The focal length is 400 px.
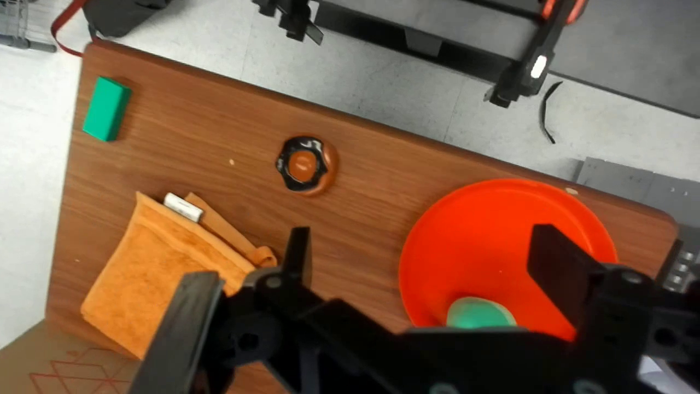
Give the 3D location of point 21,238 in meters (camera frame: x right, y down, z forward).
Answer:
(-1.192, 0.144, 1.448)

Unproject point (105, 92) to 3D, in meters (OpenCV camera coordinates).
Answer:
(-0.251, -0.108, 0.408)

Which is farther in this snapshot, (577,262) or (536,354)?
(577,262)

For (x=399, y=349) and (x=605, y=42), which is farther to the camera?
(x=605, y=42)

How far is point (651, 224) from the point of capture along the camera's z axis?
1.155ft

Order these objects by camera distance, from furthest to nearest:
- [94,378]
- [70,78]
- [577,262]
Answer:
[70,78] → [94,378] → [577,262]

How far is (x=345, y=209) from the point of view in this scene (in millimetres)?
398

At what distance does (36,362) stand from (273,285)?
0.467 m

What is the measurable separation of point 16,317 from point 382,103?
1.563 m

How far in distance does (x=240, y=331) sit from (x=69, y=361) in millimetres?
456

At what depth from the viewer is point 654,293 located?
0.112 metres

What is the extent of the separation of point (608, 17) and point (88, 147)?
54.3 cm

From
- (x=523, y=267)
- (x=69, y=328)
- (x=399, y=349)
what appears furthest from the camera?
(x=69, y=328)

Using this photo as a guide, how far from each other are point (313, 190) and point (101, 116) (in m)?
0.234

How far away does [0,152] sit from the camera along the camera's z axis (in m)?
1.407

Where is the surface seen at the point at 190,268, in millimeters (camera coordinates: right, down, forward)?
(-169, 73, 421)

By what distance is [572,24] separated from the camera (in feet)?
1.259

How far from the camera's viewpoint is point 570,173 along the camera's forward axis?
3.548 feet

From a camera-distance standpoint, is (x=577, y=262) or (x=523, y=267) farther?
(x=523, y=267)

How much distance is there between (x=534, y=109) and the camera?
107.2 cm

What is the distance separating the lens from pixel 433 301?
0.396 metres

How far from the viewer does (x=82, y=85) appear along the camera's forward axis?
1.402 feet

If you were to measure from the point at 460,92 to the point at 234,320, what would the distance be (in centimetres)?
109.3
